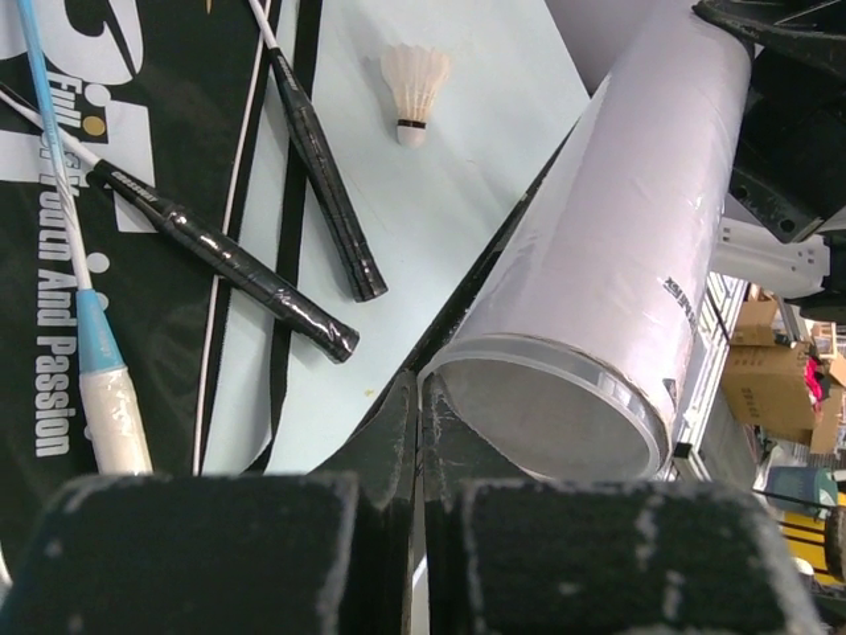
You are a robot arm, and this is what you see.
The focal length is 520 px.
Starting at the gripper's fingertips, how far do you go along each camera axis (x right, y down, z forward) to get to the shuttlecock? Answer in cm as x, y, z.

(-0.9, -23.8, 30.6)

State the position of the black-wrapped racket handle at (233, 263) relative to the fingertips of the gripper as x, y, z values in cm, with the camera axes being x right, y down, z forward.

(-13.1, -5.7, 20.2)

